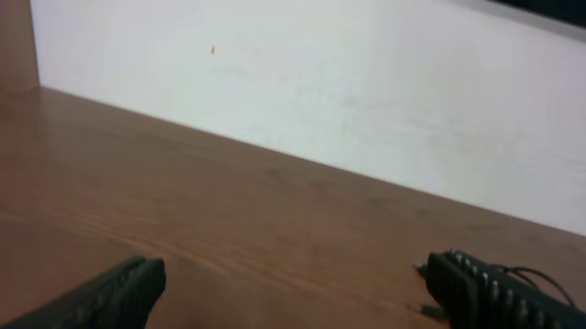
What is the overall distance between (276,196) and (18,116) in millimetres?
457

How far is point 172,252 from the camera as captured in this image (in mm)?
331

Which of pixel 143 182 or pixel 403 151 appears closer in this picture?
pixel 143 182

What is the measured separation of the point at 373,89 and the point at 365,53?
0.217ft

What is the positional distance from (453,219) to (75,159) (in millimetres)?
651

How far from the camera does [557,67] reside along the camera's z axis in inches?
20.56

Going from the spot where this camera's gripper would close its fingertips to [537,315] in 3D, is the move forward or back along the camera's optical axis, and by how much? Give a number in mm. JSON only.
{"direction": "back", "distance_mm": 36}

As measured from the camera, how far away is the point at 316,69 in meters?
0.552

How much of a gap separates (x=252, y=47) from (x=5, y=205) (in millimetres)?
418

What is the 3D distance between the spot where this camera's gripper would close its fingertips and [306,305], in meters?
0.247

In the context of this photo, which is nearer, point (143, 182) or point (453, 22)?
point (143, 182)

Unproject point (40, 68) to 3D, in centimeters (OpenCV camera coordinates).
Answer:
(-51.2, -19.6, 59.2)

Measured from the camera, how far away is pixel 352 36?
52.4 centimetres

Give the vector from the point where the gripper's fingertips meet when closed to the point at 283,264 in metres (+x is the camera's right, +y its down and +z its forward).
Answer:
(-0.013, 0.086, 0.262)

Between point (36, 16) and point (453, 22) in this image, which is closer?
point (453, 22)

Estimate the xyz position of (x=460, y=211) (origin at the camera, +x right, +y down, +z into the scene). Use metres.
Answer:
(0.338, 0.095, 0.605)

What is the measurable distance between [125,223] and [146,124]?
300mm

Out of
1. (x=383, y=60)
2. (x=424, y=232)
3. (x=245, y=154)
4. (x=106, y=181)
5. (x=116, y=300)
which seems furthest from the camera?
(x=245, y=154)

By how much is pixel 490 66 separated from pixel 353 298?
0.475 m

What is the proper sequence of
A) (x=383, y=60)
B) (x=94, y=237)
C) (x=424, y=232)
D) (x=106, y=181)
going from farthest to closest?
1. (x=383, y=60)
2. (x=424, y=232)
3. (x=106, y=181)
4. (x=94, y=237)

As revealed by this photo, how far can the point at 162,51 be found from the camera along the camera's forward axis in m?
0.559

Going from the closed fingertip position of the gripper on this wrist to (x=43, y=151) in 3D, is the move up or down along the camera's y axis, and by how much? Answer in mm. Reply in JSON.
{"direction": "up", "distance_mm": 54}

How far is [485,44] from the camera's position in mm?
515

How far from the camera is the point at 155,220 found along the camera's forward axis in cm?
36.7

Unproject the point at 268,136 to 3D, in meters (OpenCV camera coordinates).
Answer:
(-0.054, -0.059, 0.613)

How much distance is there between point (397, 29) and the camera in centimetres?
51.6

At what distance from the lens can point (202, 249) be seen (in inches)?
13.55
